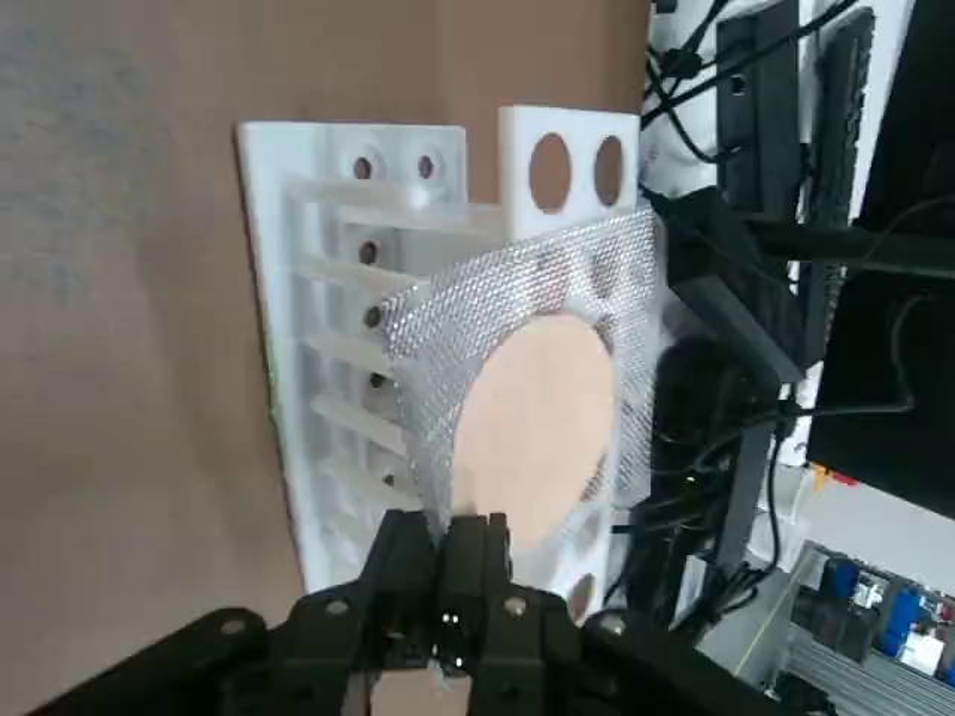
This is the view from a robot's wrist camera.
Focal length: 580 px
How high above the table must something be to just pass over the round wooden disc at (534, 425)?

9.7 centimetres.

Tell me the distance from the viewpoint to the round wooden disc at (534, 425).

18.9 centimetres.

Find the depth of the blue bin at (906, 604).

523.9 centimetres.

